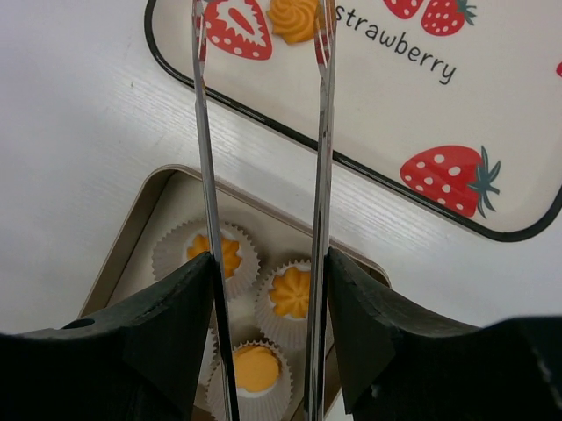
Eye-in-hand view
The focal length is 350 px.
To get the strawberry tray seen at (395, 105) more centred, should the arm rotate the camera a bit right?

yes

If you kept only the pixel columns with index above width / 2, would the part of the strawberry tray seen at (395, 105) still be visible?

yes

